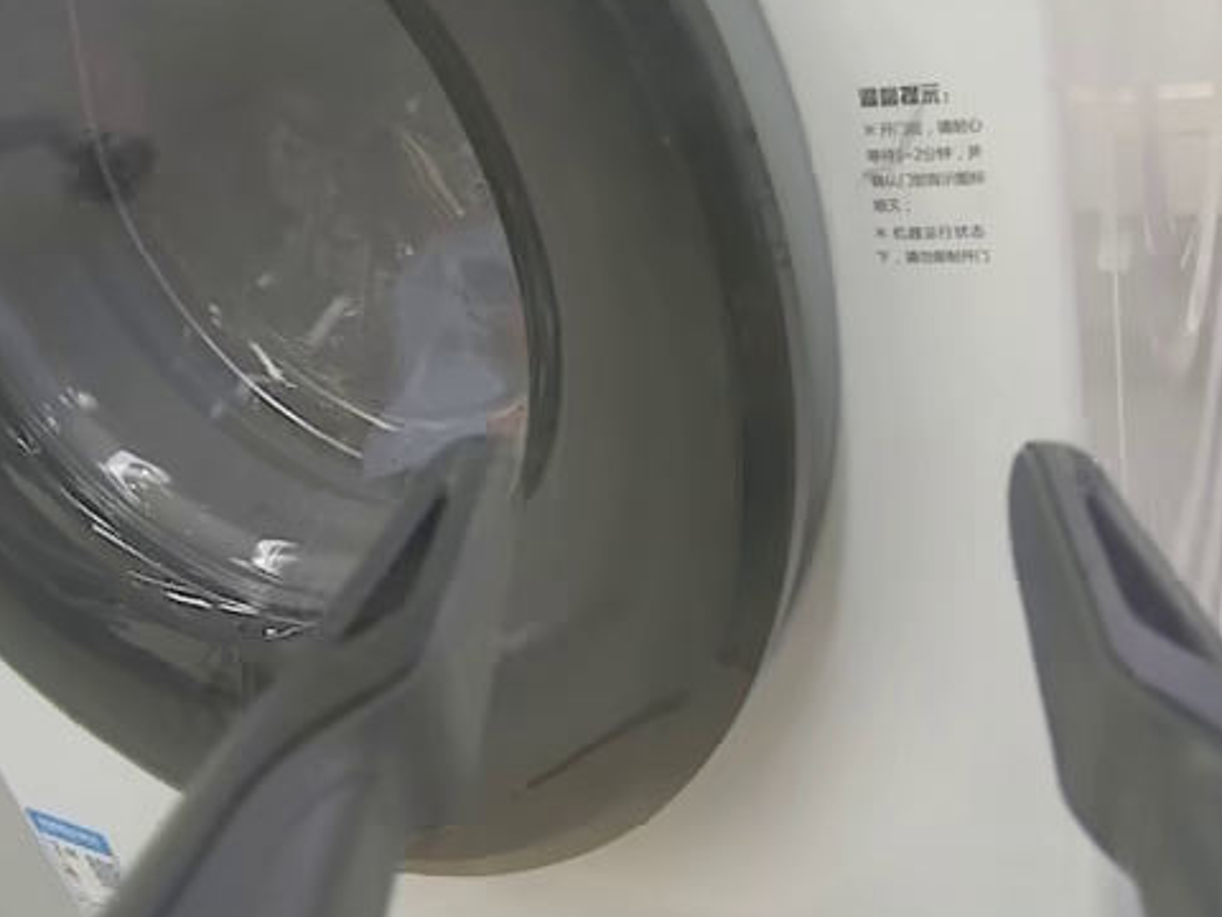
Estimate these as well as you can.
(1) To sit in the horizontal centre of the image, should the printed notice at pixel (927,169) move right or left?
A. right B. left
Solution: B
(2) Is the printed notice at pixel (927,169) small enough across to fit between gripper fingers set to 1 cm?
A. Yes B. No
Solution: B
